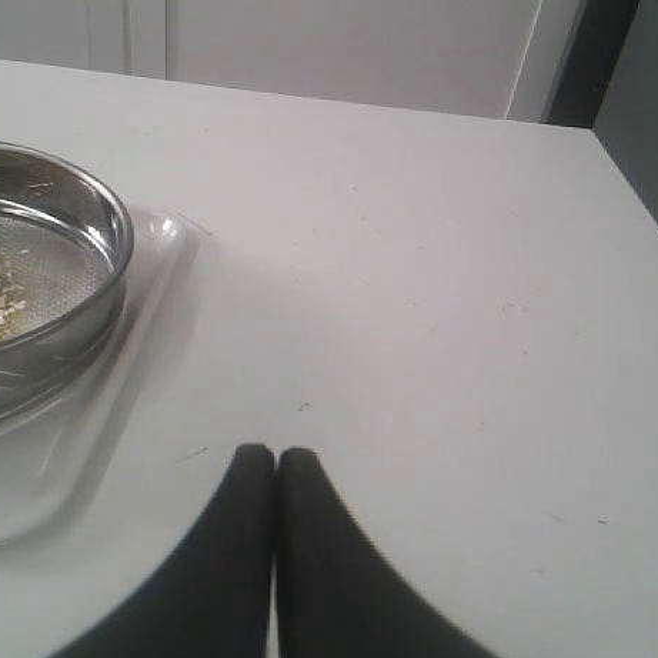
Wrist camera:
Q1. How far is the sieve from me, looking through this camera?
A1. 17.0 inches

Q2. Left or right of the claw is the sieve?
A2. left

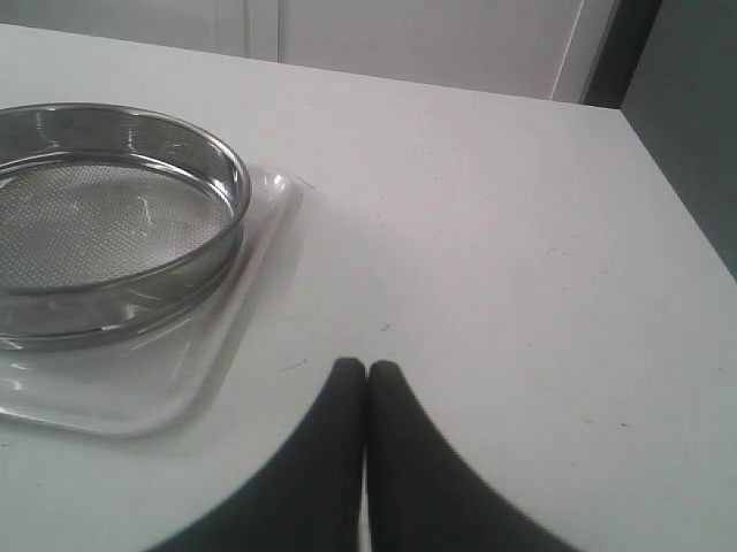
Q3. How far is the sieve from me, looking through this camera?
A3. 16.0 inches

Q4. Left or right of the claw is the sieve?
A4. left

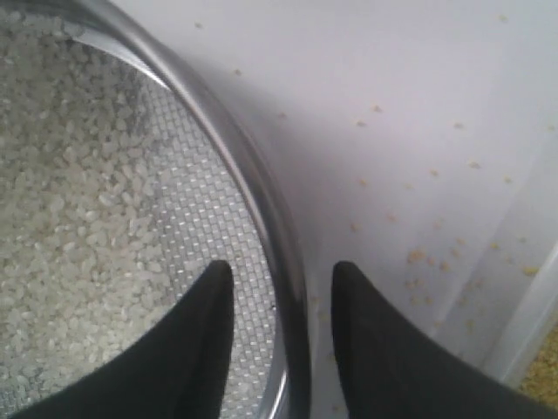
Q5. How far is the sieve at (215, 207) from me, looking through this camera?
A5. 5.4 inches

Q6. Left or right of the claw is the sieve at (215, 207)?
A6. left

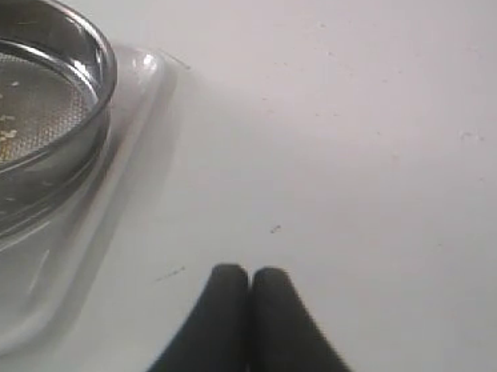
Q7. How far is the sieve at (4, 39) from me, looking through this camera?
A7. 16.9 inches

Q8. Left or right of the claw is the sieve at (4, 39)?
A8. left

